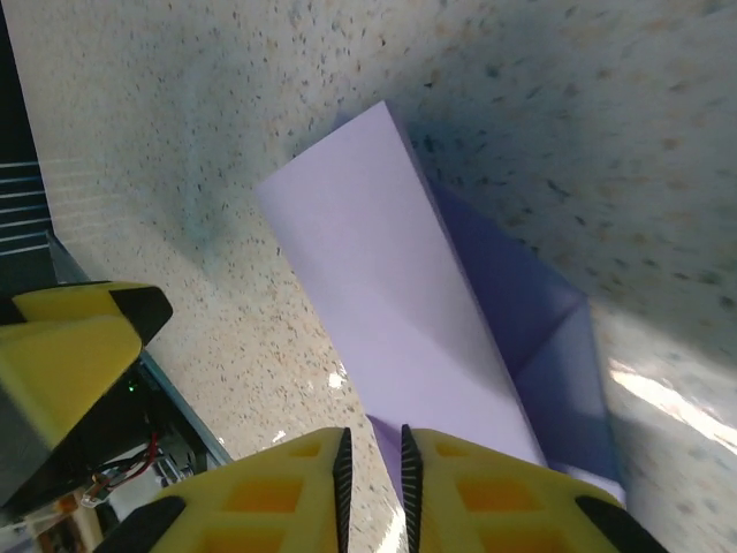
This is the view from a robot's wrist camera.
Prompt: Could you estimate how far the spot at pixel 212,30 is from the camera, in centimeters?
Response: 19.5 centimeters.

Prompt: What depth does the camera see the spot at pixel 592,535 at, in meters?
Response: 0.053 meters.

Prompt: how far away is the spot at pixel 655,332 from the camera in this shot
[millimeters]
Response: 103 millimeters.

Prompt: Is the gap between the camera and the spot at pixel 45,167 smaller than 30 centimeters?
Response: Nope.

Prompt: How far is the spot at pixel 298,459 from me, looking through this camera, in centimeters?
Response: 7.4 centimeters.

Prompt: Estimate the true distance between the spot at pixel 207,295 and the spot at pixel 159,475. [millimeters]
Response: 273 millimeters.

